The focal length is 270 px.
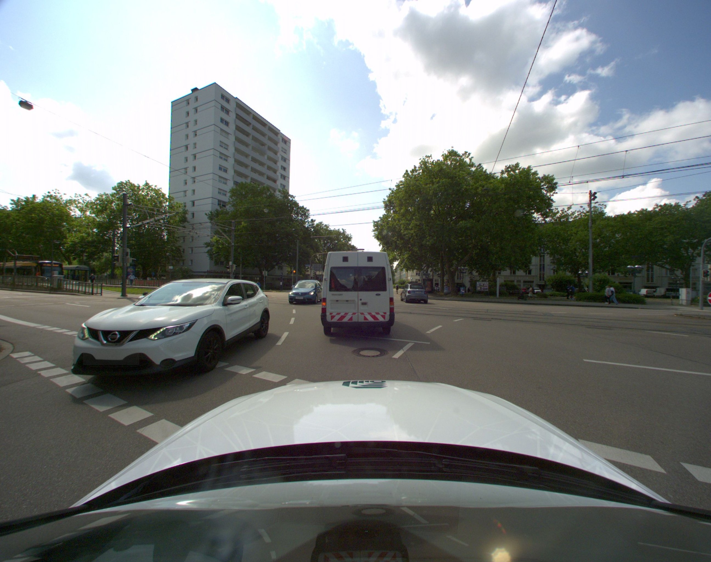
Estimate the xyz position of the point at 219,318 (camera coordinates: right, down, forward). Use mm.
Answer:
(-2519, 691, 4745)

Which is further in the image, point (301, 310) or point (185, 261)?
point (185, 261)

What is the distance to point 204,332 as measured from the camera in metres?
4.40

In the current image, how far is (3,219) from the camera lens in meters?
55.9

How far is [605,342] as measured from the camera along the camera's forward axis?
267 inches

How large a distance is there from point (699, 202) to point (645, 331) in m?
66.0

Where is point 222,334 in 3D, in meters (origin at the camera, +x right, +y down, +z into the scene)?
(-2.53, 1.00, 4.89)

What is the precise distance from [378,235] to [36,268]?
44.0 meters

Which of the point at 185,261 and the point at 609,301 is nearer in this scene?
the point at 609,301

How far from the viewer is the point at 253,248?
164 feet

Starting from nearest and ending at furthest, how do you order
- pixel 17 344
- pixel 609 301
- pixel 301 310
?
pixel 17 344 → pixel 301 310 → pixel 609 301

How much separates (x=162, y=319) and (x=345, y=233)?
250 feet

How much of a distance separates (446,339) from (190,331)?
224 inches

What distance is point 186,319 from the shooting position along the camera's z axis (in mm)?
4308

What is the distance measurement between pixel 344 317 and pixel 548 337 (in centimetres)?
571

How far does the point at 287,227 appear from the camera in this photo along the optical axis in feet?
165

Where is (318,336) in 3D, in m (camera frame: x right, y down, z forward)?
(-1.14, 1.51, 7.19)

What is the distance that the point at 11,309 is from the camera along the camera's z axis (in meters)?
12.8

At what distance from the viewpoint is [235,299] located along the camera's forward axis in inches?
213

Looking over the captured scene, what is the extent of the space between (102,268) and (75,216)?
19313 mm

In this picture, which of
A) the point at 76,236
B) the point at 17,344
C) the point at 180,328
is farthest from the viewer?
the point at 76,236

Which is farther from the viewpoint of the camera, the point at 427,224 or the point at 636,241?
the point at 636,241

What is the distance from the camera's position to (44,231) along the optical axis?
172 ft
